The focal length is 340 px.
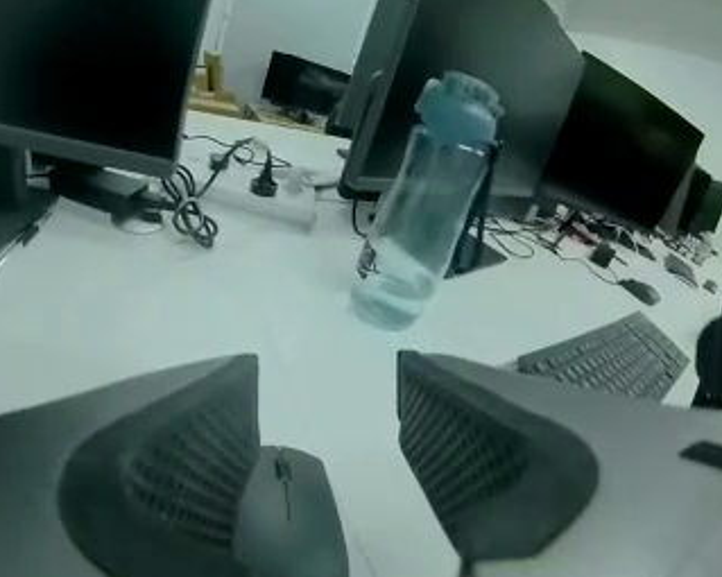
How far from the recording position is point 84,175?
332 mm

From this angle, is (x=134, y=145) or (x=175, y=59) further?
(x=134, y=145)

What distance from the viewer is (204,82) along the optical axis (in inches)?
75.47

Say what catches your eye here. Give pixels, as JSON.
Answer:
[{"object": "computer mouse", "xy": [293, 537]}]

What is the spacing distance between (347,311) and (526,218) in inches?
30.79

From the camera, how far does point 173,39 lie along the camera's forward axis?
0.171 metres

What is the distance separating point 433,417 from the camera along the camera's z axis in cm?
9.4

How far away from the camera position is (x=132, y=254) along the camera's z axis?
312 millimetres

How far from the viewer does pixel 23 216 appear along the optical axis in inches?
10.10

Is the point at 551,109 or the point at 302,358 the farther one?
the point at 551,109

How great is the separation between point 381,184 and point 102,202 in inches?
13.55

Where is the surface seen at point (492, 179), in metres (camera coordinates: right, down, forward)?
(0.122, -0.094, 0.294)

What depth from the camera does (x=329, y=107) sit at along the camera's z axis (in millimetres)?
2415

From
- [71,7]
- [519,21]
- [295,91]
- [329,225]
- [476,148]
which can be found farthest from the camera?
[295,91]

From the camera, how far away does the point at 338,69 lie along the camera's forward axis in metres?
2.500

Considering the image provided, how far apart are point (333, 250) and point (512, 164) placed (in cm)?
37.2

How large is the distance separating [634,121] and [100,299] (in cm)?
112.9

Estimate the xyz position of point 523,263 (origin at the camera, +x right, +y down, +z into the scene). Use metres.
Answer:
(0.330, -0.039, 0.675)
